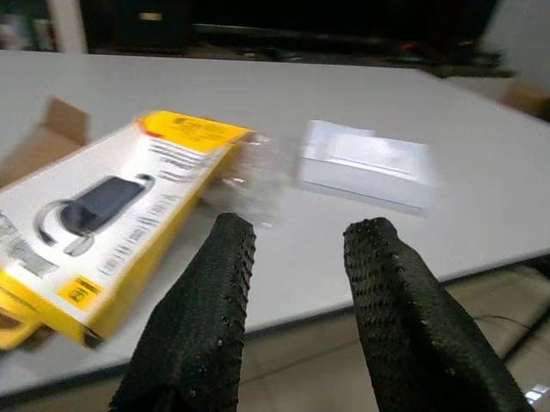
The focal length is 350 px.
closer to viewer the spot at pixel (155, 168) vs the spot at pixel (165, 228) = the spot at pixel (165, 228)
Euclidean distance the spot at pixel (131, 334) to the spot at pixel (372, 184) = 24.9 centimeters
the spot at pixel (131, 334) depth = 19.6 centimeters
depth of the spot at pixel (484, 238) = 31.7 centimeters
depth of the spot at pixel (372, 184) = 34.3 centimeters
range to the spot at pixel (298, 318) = 22.3 centimeters
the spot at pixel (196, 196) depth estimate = 23.2 centimeters
